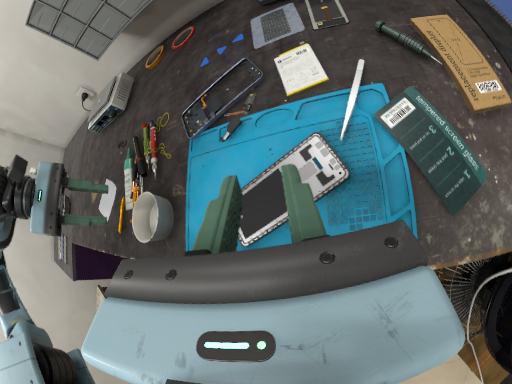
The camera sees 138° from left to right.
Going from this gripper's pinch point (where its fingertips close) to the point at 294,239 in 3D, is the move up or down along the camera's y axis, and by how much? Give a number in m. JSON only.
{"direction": "down", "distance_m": 0.027}

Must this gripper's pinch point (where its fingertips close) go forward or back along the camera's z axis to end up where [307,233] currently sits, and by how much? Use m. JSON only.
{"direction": "back", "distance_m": 0.069}

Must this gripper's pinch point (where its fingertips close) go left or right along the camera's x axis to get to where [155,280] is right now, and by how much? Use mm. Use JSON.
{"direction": "left", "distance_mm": 38}

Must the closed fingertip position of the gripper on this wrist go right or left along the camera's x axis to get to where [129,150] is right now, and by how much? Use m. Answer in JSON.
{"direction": "left", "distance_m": 0.322}

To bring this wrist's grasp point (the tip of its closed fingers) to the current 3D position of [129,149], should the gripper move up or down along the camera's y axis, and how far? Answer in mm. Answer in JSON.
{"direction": "up", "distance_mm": 100}

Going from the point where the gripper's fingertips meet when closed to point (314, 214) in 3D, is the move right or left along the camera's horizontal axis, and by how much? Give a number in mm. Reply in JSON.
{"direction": "right", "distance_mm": 22}

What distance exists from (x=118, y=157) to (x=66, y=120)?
0.931 metres

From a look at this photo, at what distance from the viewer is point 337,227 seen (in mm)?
225

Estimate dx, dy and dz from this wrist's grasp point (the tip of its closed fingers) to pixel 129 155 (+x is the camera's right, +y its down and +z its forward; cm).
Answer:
(-31.9, -8.4, 30.8)

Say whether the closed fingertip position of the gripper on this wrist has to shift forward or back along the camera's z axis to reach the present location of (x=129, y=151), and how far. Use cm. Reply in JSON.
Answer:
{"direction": "forward", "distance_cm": 31.1}

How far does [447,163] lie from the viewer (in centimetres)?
17.0

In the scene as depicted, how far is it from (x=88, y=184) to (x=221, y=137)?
23.5 centimetres

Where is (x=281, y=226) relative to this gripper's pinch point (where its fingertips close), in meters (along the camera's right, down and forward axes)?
(0.027, 0.050, 0.105)

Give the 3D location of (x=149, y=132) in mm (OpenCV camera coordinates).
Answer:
(-259, -145, 460)

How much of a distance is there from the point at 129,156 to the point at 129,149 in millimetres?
20

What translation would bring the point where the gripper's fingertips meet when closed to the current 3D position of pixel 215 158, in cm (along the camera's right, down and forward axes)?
(-6.8, -4.6, 17.7)

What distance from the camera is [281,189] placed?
262 millimetres

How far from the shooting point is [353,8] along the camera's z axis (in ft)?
0.834

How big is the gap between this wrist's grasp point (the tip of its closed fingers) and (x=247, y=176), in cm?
14.3

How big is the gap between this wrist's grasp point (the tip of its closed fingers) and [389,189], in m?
0.153
